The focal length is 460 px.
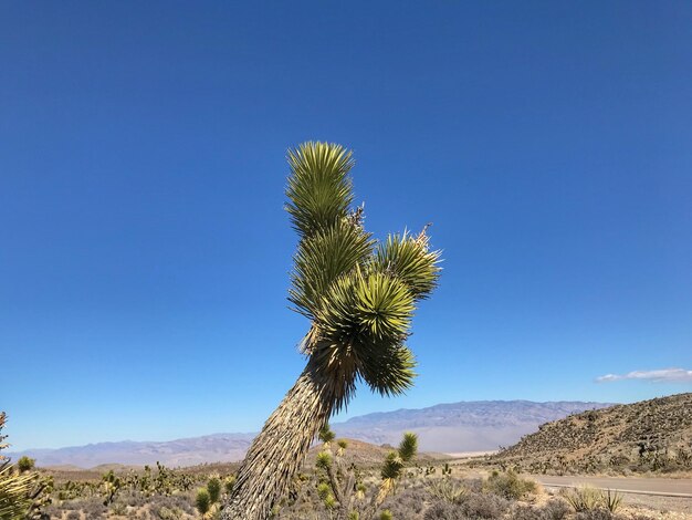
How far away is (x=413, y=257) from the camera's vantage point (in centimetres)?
616

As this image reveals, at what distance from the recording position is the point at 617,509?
10.8 meters

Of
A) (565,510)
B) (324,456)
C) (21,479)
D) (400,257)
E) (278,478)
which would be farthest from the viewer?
(565,510)

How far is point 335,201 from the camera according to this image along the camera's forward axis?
6.48m

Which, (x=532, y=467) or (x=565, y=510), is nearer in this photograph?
(x=565, y=510)

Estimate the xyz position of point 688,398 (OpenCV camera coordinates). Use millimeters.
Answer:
(27617, 11199, 36844)

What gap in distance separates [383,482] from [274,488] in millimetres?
4176

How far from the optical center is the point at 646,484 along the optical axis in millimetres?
17141

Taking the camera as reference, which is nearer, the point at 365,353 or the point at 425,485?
the point at 365,353

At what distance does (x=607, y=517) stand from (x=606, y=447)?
1006 inches

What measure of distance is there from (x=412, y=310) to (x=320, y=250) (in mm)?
1449

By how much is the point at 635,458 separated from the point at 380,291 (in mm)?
28793

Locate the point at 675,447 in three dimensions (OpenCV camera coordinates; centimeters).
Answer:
(1766, 1003, 2442)

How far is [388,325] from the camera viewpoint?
17.1 ft

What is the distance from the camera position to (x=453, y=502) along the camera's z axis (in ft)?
47.7

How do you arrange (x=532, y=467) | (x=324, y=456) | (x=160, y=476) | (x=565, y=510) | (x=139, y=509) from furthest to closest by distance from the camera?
(x=532, y=467) → (x=160, y=476) → (x=139, y=509) → (x=565, y=510) → (x=324, y=456)

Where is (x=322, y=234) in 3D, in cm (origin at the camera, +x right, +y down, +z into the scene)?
(-33, -37, 642)

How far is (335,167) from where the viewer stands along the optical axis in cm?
657

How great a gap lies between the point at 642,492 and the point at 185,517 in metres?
15.6

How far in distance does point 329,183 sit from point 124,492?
66.4 ft

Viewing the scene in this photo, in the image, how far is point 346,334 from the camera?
17.9ft

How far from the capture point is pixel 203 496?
28.3 ft

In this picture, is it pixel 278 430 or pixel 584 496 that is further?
pixel 584 496
